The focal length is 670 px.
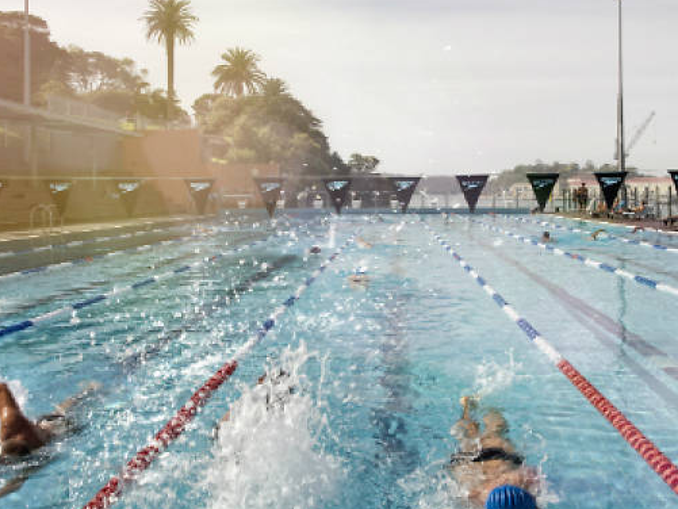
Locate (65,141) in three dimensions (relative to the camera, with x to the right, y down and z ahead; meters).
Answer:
(-13.19, -5.53, 34.03)

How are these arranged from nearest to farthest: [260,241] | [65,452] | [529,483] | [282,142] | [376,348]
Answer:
[529,483] < [65,452] < [376,348] < [260,241] < [282,142]

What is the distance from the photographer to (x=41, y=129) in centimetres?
3199

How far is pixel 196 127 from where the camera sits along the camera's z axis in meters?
40.3

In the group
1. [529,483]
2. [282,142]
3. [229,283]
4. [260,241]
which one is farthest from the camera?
[282,142]

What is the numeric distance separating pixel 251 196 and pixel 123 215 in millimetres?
15980

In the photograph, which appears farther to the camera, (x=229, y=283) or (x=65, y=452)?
(x=229, y=283)

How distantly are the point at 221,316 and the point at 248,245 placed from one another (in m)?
9.94

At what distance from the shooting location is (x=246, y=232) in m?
24.1

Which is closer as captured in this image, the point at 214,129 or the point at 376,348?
the point at 376,348

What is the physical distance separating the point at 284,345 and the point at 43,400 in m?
2.54

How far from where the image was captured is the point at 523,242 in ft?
63.1

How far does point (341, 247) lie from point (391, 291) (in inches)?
304

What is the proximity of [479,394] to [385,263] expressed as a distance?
936 cm

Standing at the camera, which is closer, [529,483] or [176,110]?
[529,483]

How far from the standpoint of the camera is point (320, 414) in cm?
518

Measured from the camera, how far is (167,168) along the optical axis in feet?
128

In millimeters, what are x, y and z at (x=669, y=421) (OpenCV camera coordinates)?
(2388, 1212, 4722)

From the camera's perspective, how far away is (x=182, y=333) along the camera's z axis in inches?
322

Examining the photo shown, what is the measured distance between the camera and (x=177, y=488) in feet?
13.0

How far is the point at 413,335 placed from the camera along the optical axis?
793 cm

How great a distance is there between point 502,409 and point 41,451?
3240mm

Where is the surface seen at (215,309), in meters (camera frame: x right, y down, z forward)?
(-1.71, 0.76, 9.73)
